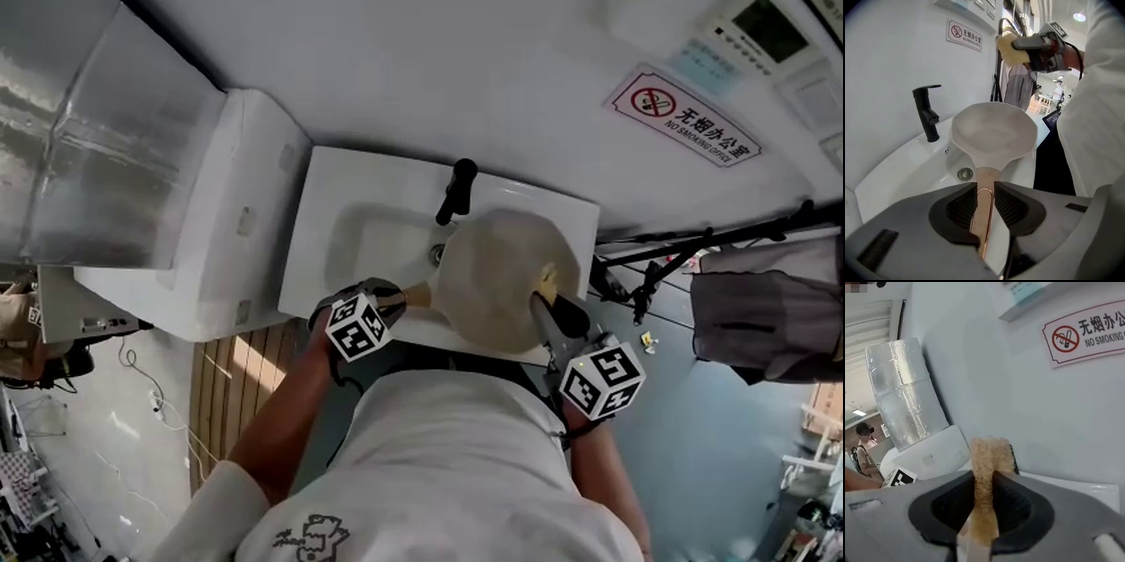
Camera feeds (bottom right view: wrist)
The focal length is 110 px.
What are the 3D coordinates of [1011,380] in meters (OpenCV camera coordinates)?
(0.085, -0.134, 0.331)

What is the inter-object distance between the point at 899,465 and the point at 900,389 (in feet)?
1.417

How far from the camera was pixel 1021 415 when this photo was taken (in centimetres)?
36.1

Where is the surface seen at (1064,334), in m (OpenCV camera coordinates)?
(0.188, -0.202, 0.178)

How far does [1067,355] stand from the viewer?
195mm

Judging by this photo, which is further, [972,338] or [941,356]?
[941,356]

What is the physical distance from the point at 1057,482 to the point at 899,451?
767mm

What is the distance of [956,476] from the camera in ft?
0.306

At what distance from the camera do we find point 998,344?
303 millimetres

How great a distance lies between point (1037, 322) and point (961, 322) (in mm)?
316

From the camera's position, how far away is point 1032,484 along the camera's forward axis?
72 mm

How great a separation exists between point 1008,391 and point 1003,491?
32.5 cm

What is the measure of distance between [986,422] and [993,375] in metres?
0.215

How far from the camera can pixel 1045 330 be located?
20.1 cm

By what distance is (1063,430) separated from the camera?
27.7 cm

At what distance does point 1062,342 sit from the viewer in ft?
0.624

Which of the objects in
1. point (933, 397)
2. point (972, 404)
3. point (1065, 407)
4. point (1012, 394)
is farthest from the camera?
point (933, 397)

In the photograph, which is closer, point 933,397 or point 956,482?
point 956,482

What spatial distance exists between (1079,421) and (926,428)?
73.0 cm

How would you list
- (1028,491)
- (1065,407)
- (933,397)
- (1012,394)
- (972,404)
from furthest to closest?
(933,397), (972,404), (1012,394), (1065,407), (1028,491)

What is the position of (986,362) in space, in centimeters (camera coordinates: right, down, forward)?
(0.4, -21.5, 36.7)

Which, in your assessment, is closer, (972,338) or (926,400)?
(972,338)

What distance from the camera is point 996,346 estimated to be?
312 millimetres
